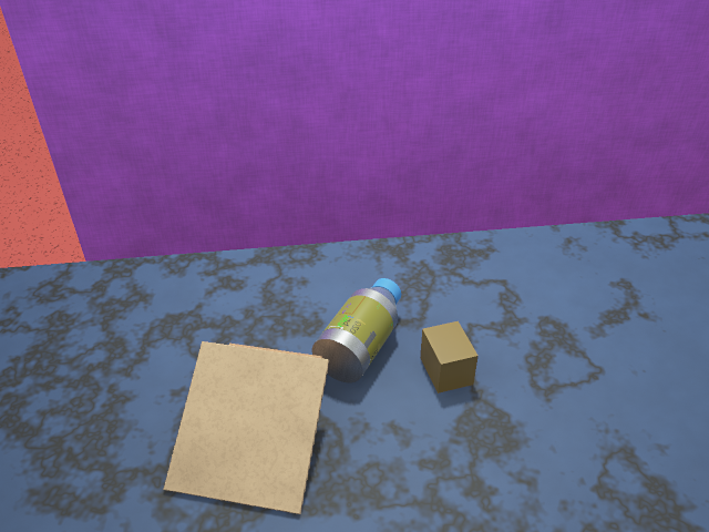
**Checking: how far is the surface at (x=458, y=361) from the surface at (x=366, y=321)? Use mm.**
approx. 91 millimeters

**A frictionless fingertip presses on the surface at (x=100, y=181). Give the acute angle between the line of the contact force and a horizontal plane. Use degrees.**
approx. 0 deg

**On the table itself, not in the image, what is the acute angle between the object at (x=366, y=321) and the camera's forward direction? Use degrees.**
approx. 28 deg

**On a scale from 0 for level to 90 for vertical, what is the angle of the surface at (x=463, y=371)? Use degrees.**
approx. 90 deg

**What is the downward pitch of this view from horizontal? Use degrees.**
approx. 40 deg

